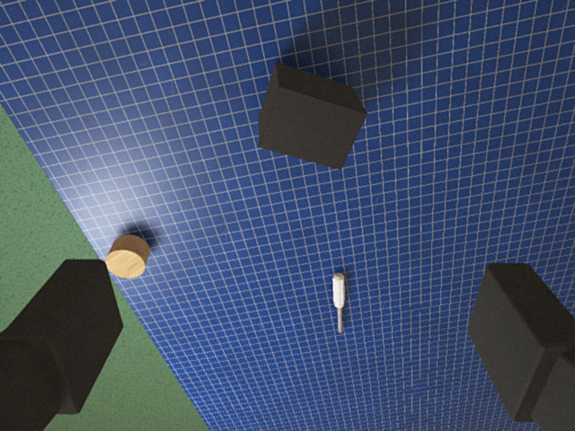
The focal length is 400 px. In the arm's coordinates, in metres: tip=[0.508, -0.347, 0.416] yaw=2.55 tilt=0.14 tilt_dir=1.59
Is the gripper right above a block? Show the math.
Block: at (309, 117)
Going straight down, the gripper lands at: (266, 19)
Error right in the image ≈ 0.035 m
Error up in the image ≈ -0.068 m
Image right, in the arm's axes = (cos(yaw), sin(yaw)) = (cos(2.55), sin(2.55)) = (-0.830, 0.558)
Image up, in the arm's axes = (-sin(yaw), cos(yaw)) = (-0.558, -0.830)
Move = error right * image right + error up * image up = 0.035 * (-0.830, 0.558) + (-0.068) * (-0.558, -0.830) = (0.009, 0.076) m
Target = tip + move = (0.508, -0.347) + (0.009, 0.076) = (0.517, -0.271) m
Distance to move = sqrt(0.009^2 + 0.076^2) = 0.077 m
Lined up (within 0.02 m)? 0.077 >= 0.02, so no
